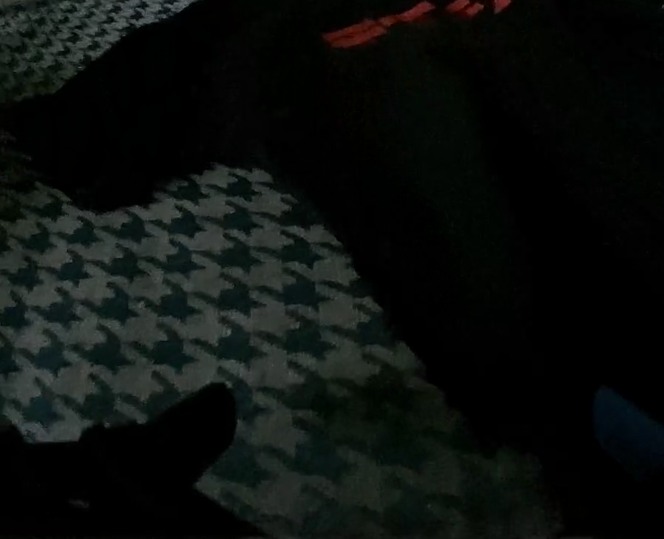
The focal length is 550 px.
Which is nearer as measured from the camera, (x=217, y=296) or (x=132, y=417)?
(x=132, y=417)

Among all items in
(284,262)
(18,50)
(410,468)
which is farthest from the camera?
(18,50)

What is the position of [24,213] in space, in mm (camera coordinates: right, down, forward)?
(-156, -26, 244)

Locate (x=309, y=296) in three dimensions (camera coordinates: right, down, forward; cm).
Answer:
(-0.8, 1.0, 20.5)

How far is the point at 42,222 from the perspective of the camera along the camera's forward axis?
9.37 inches

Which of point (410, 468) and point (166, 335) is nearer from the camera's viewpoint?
point (410, 468)

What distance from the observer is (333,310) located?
0.655 ft

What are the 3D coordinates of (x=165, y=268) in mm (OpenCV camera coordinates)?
(-68, 0, 217)

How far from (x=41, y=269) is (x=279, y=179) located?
0.386 feet

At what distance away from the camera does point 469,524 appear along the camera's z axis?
146 mm

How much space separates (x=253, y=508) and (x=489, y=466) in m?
0.073

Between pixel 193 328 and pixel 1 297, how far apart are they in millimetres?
94

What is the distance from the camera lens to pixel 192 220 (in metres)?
0.236

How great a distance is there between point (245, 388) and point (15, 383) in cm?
9.1

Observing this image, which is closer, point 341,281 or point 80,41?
point 341,281

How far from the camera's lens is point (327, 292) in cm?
20.6

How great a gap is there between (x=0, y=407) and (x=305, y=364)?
0.117m

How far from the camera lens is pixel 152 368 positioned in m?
0.185

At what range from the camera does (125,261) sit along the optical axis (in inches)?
8.65

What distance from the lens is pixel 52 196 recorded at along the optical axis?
252 millimetres

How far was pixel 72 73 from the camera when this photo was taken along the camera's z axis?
0.336 metres

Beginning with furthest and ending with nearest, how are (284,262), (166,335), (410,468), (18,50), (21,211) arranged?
(18,50) → (21,211) → (284,262) → (166,335) → (410,468)

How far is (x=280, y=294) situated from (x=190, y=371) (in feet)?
0.149
